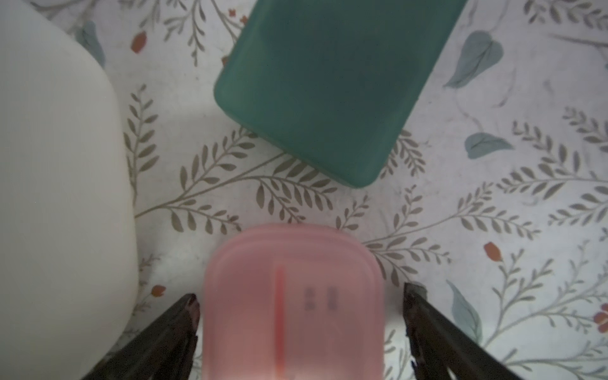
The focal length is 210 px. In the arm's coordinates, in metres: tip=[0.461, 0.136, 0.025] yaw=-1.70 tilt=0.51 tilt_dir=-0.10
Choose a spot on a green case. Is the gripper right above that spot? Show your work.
Green case: pixel (321, 79)
Going straight down, the gripper lands at: (303, 297)
Offset right in the picture ≈ 0.008 m
Offset up in the picture ≈ 0.090 m
Picture right, in the arm's axes = (cos(yaw), sin(yaw)) = (cos(-1.70), sin(-1.70)) = (-0.129, -0.992)
Picture up, in the arm's axes = (-sin(yaw), cos(yaw)) = (0.992, -0.129)
Move = offset right × picture right + offset up × picture up = 0.008 × (-0.129, -0.992) + 0.090 × (0.992, -0.129) = (0.088, -0.020) m
Goal = tip + move = (0.461, 0.136) + (0.088, -0.020) = (0.549, 0.116) m
Length of the move = √(0.088² + (-0.020)²) = 0.090 m
Lined up (within 0.02 m)? 0.090 ≥ 0.02, so no
